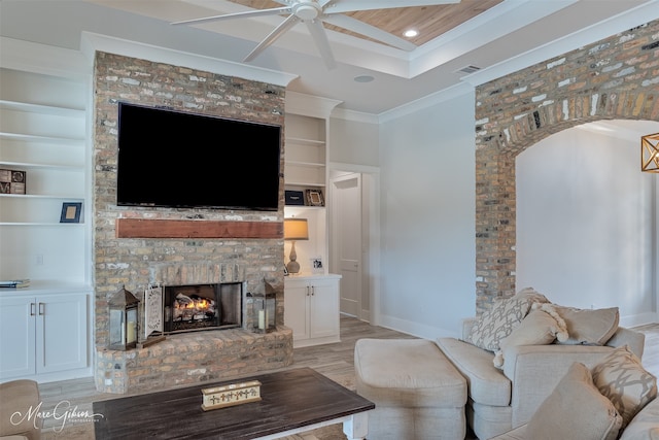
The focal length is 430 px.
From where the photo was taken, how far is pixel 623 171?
645 cm

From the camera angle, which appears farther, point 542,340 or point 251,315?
point 251,315

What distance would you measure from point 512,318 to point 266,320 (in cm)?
236

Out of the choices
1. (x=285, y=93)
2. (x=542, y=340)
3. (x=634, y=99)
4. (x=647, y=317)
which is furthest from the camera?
(x=647, y=317)

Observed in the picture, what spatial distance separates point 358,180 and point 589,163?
3.29 meters

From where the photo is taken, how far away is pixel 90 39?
3758 mm

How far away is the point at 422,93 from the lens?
17.5 ft

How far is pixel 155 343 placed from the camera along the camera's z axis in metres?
3.92

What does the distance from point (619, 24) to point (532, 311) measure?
248 centimetres

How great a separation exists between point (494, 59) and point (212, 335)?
12.9ft

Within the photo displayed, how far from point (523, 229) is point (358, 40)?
2.78 meters

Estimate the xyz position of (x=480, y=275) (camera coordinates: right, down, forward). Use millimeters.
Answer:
(1652, 609, 4680)

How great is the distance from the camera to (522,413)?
2566mm

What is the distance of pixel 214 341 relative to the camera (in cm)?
403

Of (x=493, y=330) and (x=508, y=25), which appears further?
(x=508, y=25)

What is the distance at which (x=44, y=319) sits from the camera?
388 centimetres

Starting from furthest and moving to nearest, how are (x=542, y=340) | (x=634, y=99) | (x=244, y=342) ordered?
(x=244, y=342), (x=634, y=99), (x=542, y=340)

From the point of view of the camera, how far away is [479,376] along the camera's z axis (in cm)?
264

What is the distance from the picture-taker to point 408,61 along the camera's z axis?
15.6 ft

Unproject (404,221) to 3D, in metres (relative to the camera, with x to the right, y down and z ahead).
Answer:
(1.04, 0.01, 5.95)

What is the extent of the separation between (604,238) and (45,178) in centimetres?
709

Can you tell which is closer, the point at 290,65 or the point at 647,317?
the point at 290,65

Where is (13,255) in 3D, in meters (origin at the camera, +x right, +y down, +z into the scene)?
(-3.11, 0.34, 4.20)
